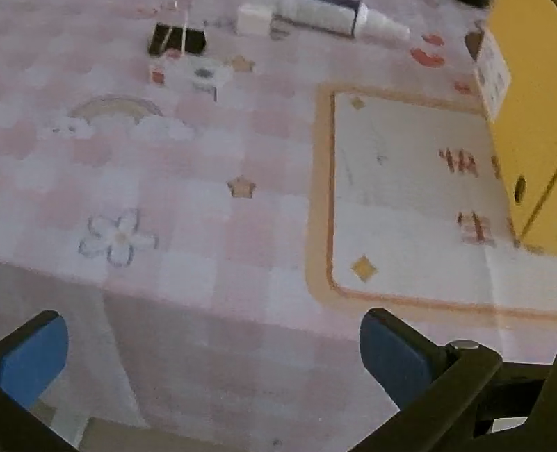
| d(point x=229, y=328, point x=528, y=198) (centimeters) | 18.7 |
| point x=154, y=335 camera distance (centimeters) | 25.5 |
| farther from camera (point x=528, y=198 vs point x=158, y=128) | point x=158, y=128 |
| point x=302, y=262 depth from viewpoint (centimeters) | 26.5 |
